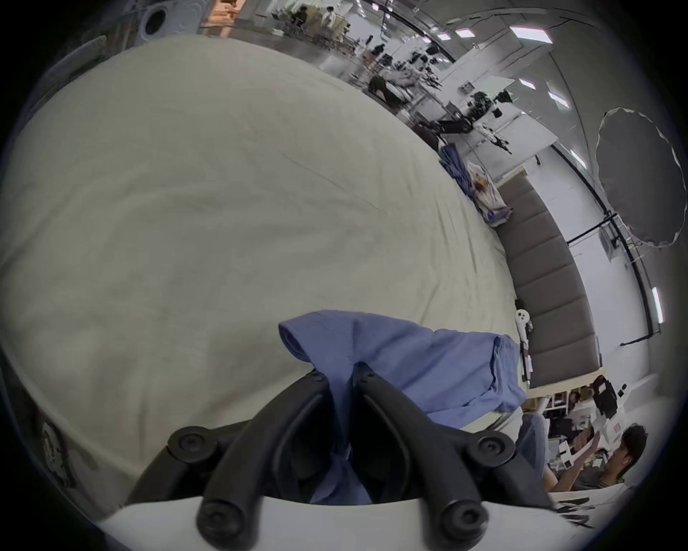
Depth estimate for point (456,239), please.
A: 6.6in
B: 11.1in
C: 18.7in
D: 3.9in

C

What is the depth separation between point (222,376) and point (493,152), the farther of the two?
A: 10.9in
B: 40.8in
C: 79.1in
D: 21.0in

C

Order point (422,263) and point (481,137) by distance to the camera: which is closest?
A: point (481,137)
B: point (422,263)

B

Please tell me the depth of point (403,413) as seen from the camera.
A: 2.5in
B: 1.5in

A

